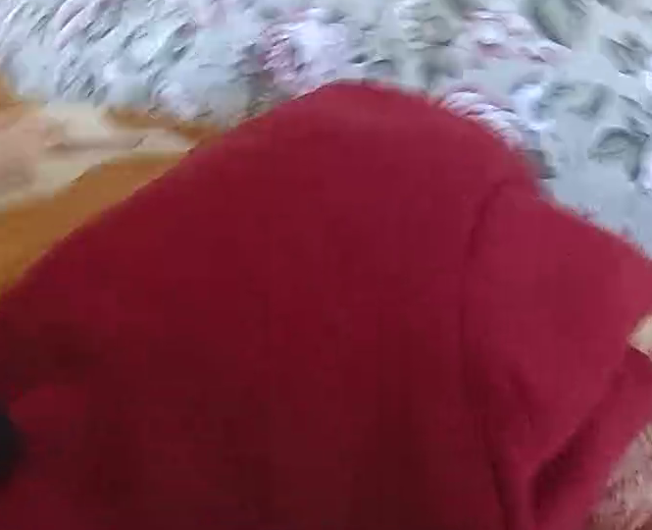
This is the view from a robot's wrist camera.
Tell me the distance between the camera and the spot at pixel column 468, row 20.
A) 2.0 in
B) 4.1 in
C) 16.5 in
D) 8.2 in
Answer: C) 16.5 in
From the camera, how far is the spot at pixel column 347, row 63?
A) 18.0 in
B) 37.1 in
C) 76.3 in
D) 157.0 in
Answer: A) 18.0 in
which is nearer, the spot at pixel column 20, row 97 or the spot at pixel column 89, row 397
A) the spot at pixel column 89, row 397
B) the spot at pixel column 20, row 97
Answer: A) the spot at pixel column 89, row 397
